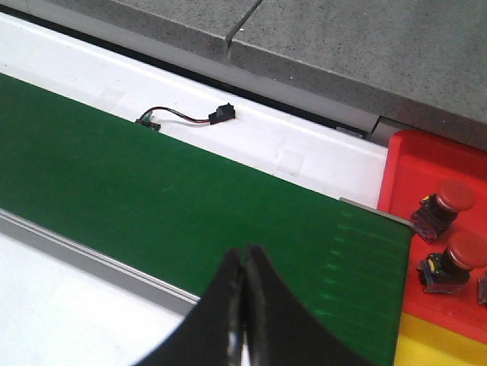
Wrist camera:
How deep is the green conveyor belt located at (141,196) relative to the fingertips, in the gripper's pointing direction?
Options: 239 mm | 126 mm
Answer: 239 mm
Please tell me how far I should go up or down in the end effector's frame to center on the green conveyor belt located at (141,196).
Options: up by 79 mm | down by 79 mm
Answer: down by 79 mm
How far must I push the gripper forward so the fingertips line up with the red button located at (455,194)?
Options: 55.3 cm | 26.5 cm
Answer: 26.5 cm
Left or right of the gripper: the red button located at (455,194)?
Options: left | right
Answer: right
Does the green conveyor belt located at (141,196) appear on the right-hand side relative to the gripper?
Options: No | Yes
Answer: No
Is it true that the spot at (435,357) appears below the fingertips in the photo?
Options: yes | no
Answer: yes
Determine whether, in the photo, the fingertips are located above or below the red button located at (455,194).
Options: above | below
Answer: below
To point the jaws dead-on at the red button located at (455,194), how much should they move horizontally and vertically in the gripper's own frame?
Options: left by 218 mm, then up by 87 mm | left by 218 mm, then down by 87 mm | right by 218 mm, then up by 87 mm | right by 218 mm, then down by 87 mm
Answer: right by 218 mm, then down by 87 mm
